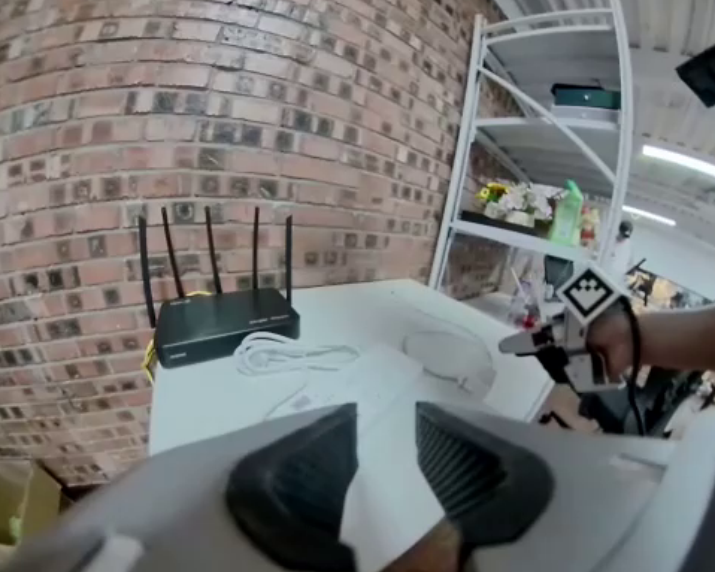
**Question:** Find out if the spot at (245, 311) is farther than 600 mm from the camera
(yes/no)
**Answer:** No.

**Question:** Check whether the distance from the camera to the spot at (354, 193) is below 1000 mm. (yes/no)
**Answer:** Yes.

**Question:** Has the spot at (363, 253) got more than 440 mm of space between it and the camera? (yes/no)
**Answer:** Yes.

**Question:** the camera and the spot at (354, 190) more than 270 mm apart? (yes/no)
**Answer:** Yes.

